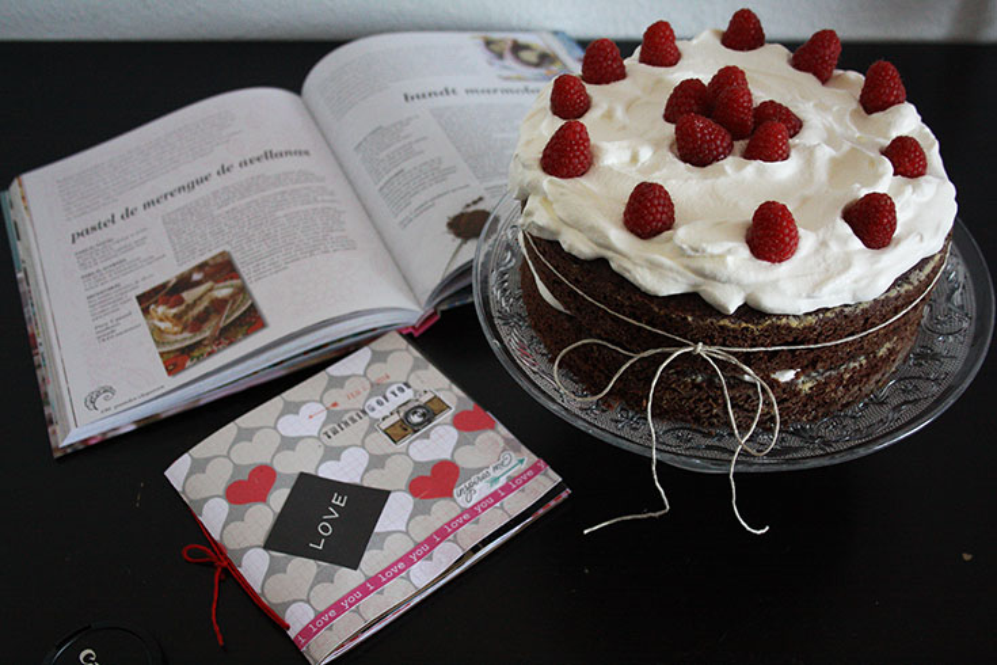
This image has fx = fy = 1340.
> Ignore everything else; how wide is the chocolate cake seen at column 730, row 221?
0.191 m
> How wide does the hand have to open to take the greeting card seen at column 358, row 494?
0.118 m
